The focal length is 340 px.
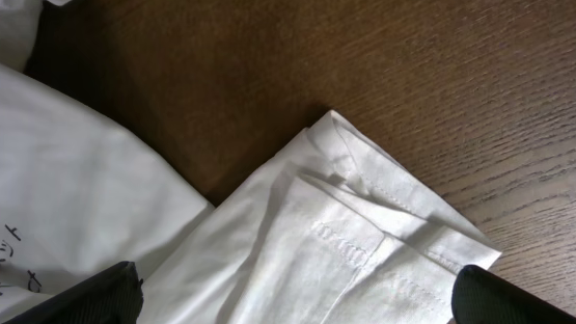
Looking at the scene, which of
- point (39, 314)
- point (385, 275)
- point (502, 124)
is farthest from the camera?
point (385, 275)

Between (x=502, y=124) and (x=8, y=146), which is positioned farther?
(x=8, y=146)

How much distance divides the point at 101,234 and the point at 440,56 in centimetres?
21.1

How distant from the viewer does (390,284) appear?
17.4 centimetres

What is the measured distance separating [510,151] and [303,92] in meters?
0.099

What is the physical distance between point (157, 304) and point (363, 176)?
142 mm

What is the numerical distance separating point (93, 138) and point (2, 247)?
10.2cm

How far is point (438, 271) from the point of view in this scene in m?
0.167

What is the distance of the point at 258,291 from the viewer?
0.189 meters

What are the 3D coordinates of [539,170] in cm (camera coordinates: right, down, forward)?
(11.4, 0.4, 14.9)

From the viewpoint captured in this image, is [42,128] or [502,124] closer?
[502,124]

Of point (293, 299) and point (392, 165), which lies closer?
point (392, 165)

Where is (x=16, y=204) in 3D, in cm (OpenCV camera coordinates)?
(-16.4, 2.5, 20.7)

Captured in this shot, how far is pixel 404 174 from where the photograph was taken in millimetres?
162

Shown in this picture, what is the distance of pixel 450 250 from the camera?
0.541 feet

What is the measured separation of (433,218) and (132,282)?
13.4cm

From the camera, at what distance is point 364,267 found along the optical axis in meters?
0.175

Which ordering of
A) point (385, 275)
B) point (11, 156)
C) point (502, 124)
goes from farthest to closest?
1. point (11, 156)
2. point (385, 275)
3. point (502, 124)

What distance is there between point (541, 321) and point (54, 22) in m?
0.241

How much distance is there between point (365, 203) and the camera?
169 millimetres

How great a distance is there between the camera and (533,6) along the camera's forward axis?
0.135 m

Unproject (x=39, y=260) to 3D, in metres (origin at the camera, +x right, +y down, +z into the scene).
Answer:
(-0.158, 0.063, 0.218)

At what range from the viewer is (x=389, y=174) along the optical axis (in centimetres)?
16.3
